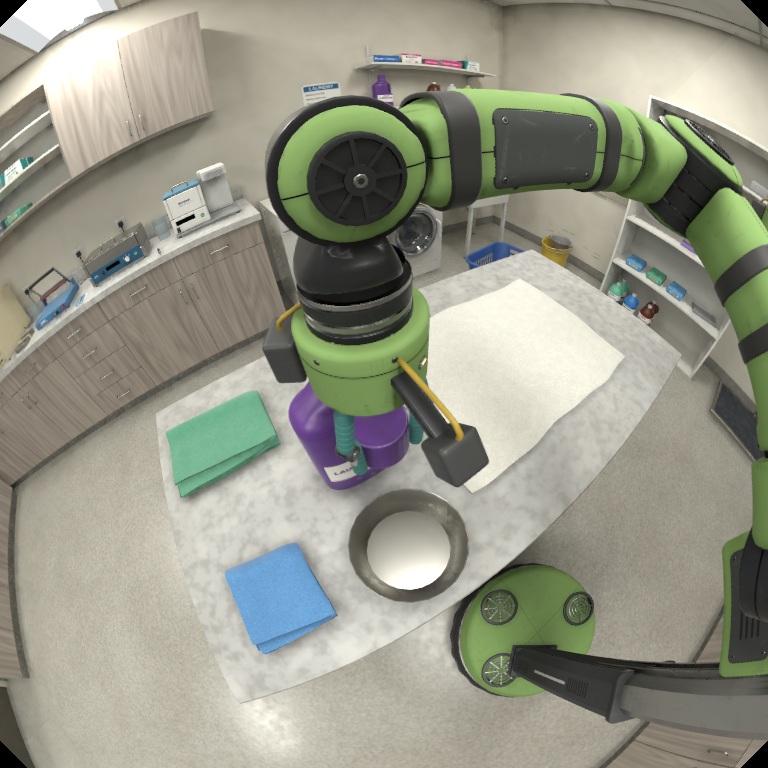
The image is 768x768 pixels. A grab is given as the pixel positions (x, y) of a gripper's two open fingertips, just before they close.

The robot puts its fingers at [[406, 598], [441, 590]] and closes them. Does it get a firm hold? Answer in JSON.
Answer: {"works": false, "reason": "too_narrow"}

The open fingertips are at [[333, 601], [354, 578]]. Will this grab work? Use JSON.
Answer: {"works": false, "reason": "finger_hits_object"}

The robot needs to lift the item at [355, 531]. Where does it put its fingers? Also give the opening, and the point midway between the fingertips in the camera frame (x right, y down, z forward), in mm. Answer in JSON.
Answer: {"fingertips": [[422, 578], [425, 611]], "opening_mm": 52, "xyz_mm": [59, 312, 393]}

